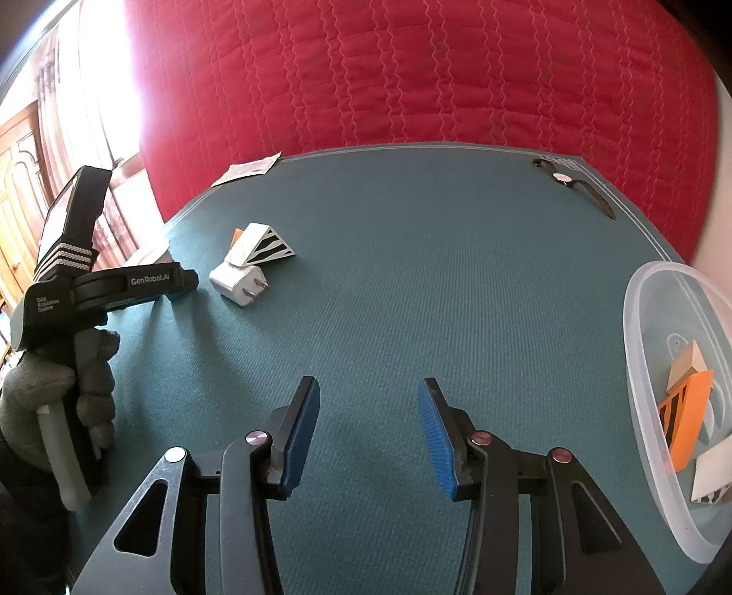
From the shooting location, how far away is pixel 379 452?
0.117m

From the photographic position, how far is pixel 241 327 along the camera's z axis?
0.612ft

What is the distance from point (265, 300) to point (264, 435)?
144 millimetres

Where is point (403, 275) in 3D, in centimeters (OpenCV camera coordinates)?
(2.6, -2.4, 20.0)

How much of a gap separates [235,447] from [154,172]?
3.263 ft

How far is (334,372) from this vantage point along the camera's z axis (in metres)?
0.151

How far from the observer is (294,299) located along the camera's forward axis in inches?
7.86

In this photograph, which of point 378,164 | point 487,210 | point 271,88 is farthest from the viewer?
point 271,88

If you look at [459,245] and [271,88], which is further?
[271,88]

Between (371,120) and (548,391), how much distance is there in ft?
1.783

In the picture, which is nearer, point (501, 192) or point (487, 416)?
point (487, 416)

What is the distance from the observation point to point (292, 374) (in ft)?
0.504

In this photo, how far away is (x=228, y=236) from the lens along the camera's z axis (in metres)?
0.298

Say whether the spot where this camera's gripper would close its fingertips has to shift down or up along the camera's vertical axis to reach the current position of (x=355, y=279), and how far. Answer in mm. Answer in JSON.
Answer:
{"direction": "up", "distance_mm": 58}

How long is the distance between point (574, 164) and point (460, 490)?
541mm

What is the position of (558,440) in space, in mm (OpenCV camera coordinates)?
(92, 63, 101)

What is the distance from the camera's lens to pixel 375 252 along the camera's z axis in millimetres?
225

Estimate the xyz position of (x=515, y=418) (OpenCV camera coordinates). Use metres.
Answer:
(0.072, 0.052, 0.115)

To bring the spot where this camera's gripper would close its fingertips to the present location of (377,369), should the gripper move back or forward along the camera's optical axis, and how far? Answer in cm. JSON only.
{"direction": "forward", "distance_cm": 2.0}

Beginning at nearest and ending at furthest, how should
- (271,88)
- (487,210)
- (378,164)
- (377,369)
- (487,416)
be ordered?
(487,416) < (377,369) < (487,210) < (378,164) < (271,88)

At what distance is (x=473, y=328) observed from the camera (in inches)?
6.20

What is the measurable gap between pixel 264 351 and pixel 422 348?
97 mm

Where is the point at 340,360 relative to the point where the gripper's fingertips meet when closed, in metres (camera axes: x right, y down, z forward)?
(-0.016, -0.008, 0.027)

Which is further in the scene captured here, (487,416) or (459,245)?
(459,245)

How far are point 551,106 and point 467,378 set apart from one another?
0.544 meters

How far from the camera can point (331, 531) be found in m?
0.092

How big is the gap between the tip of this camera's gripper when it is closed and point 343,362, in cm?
3.0
